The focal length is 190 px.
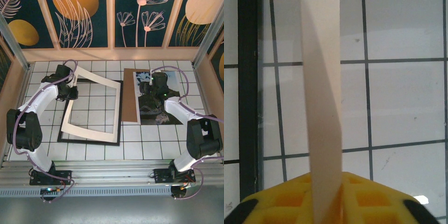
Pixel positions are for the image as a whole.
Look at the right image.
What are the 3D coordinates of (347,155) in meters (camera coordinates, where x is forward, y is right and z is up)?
(0.212, 0.013, -0.050)

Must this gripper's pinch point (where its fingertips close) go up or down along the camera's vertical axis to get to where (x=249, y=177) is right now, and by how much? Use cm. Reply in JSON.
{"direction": "down", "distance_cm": 3.4}

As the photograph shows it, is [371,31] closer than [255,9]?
No

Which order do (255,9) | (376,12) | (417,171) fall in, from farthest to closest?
(417,171) → (376,12) → (255,9)

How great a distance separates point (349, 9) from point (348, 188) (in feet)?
0.638

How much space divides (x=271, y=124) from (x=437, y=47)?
21.3 centimetres

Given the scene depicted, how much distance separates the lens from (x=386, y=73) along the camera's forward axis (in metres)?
0.215

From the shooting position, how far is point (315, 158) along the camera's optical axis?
0.061 meters

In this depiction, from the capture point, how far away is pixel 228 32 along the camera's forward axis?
0.598 ft

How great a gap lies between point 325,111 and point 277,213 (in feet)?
0.117

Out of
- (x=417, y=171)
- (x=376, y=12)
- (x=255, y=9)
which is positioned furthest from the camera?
(x=417, y=171)

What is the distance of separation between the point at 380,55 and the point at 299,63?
92mm

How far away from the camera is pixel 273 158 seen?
197 mm

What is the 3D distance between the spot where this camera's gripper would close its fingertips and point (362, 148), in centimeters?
12.6

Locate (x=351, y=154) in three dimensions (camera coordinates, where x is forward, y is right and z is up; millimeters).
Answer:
(213, 17, -49)

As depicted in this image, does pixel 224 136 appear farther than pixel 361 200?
Yes

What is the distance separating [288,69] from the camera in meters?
0.195

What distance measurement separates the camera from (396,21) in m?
0.214

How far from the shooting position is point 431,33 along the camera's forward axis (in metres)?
0.222

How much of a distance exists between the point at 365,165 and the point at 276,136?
107 mm

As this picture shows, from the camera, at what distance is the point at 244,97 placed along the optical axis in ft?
0.603

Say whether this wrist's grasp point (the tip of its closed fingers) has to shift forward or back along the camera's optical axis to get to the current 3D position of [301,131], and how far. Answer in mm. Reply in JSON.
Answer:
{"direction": "forward", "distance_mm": 108}

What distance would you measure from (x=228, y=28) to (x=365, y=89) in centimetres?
15.7

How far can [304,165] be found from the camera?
20.4 centimetres

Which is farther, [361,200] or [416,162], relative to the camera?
[416,162]

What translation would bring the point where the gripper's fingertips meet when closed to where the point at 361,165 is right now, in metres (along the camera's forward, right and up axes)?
(0.122, 0.032, -0.028)

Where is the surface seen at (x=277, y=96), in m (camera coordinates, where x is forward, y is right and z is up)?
(0.195, -0.062, 0.017)
